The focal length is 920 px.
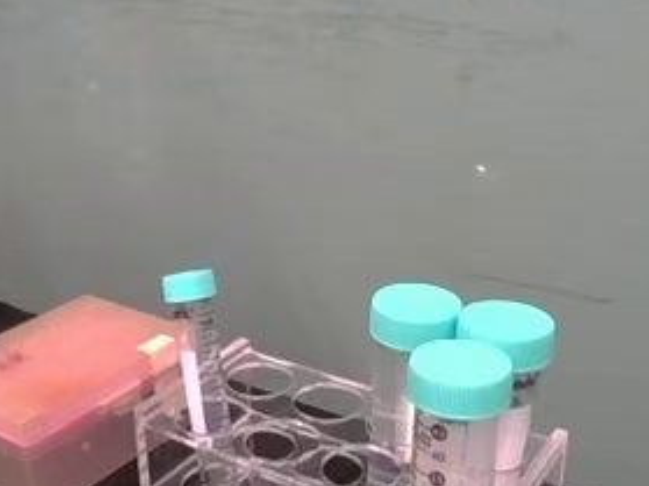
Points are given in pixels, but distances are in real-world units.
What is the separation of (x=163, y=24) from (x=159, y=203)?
177mm

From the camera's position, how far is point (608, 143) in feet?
2.178

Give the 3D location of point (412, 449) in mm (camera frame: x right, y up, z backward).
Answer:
(30, -71, -315)

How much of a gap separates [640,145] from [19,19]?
616 millimetres

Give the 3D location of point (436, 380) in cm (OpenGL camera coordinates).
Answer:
(3.6, -4.5, -29.8)

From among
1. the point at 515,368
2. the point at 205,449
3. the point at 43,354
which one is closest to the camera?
the point at 515,368

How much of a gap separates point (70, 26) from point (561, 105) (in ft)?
1.589

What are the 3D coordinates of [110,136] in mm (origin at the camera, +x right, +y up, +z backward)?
(-216, 107, -916)

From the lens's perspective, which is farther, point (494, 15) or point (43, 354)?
point (494, 15)

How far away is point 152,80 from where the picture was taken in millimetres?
863

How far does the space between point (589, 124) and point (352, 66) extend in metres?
0.192

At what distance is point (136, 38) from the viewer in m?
0.856

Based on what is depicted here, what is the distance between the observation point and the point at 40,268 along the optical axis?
3.448 ft

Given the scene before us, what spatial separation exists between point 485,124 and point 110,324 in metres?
0.349

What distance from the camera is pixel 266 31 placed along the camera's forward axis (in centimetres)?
78.1

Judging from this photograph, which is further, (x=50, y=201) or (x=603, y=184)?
(x=50, y=201)

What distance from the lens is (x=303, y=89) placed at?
30.68 inches

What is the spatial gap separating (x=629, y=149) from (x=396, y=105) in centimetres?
17.9

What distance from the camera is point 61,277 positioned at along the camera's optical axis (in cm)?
103.4

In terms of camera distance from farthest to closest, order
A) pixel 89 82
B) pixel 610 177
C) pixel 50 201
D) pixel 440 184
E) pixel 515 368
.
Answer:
pixel 50 201 > pixel 89 82 > pixel 440 184 > pixel 610 177 > pixel 515 368

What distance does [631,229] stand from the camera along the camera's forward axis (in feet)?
2.215

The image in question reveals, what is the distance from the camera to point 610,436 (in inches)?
28.97
